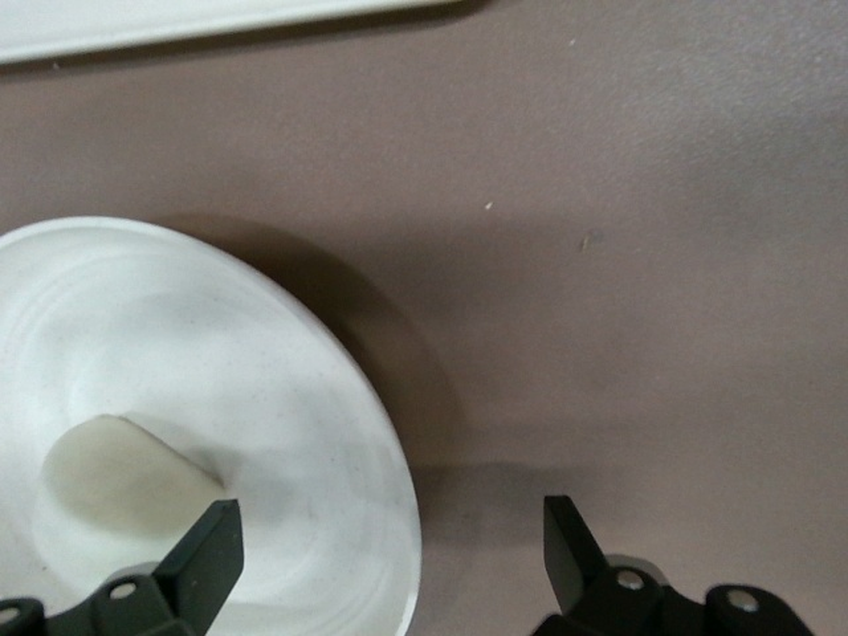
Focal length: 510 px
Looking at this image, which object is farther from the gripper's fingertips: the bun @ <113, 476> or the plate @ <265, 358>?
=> the bun
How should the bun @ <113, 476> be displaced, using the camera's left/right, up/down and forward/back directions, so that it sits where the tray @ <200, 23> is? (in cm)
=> 5.7 centimeters right; 14.4 centimeters up; 5.3 centimeters back
